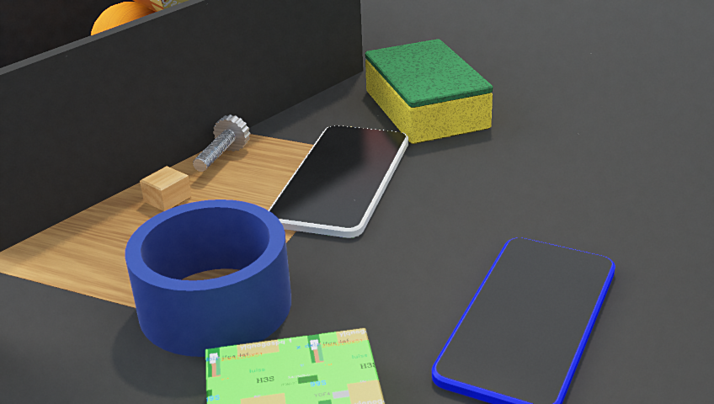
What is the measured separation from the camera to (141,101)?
66.5 cm

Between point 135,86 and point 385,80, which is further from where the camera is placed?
point 385,80

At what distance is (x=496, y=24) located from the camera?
936 mm

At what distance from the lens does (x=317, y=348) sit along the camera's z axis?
48.1cm

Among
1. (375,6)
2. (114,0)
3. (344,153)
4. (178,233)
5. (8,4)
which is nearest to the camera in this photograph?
(178,233)

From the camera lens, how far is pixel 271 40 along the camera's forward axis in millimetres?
746

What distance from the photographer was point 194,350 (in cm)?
51.7

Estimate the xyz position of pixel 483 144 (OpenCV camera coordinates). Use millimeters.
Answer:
(101, -46, 720)

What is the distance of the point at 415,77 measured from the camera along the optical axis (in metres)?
0.74

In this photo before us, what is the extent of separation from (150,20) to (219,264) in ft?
0.62

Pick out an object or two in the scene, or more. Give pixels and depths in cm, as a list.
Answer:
- block (166, 188): 64.5 cm

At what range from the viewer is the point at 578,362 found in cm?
49.8

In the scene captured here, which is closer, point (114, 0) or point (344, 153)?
point (344, 153)

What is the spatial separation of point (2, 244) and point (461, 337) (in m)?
0.32

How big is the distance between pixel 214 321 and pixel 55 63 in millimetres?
222

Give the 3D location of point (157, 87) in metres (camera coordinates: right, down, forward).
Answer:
(-0.149, -0.085, 0.673)

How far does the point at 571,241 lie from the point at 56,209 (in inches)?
14.15

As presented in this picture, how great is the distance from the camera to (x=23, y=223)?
624 millimetres
